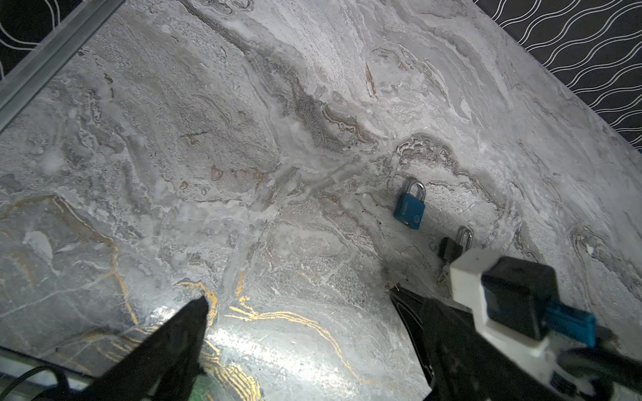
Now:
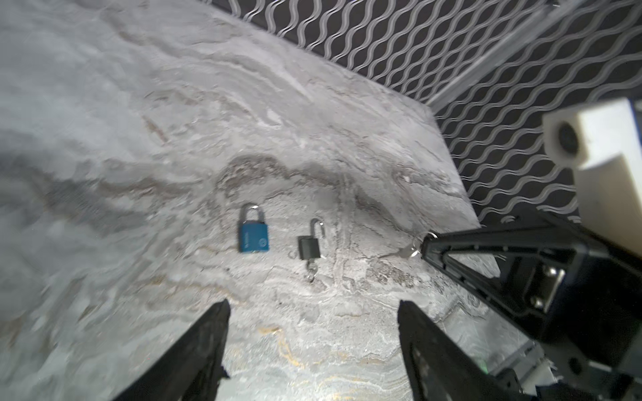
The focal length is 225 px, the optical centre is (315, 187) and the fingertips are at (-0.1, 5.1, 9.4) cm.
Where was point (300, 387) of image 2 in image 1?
[395, 359]
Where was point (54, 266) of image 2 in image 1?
[286, 151]
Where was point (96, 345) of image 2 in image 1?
[290, 217]
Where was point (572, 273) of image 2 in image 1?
out of view
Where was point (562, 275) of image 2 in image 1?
out of view
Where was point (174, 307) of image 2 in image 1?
[337, 226]
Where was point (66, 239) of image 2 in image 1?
[297, 137]
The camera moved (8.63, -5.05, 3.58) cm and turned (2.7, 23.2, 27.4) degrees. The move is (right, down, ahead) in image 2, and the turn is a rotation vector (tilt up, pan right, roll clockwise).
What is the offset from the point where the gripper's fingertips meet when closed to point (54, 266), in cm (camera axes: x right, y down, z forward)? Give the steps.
Match in image 1: (286, 151)
Lens distortion: small
With the camera's turn undone = (286, 151) rotated by (-2.7, -23.2, -27.4) degrees = (173, 201)
Disparity in x = 173 - 54 = 119 px
Pixels from centre = 173 - 315 = -142 px
Depth = (focal length · move right - pixels from centre · move ahead) / disparity = (225 · 8.63 - (-142) · 3.58) / 119 = (1941.75 - (-508.36)) / 119 = 2450.11 / 119 = 20.6 cm
Right of the camera ≈ -24.0 cm
Down from the camera ≈ 6.8 cm
Offset = (right, down, depth) - fingertips = (-24.0, 6.8, 20.6) - (-0.1, 5.1, 9.4) = (-23.9, 1.7, 11.2) cm
Between the fingers? no
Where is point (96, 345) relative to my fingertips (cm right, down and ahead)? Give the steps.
Match in image 1: (290, 217)
Lens distortion: small
With the camera's turn undone = (290, 217) rotated by (-2.7, -23.2, -27.4) degrees = (214, 265)
Disparity in x = 214 - 96 = 118 px
Pixels from centre = 214 - 315 = -101 px
Depth = (focal length · move right - pixels from centre · move ahead) / disparity = (225 · 8.63 - (-101) · 3.58) / 118 = (1941.75 - (-361.58)) / 118 = 2303.33 / 118 = 19.5 cm
Right of the camera ≈ -19.0 cm
Down from the camera ≈ 12.9 cm
Offset = (right, down, depth) - fingertips = (-19.0, 12.9, 19.5) - (-0.1, 5.1, 9.4) = (-18.9, 7.8, 10.1) cm
Between the fingers? no
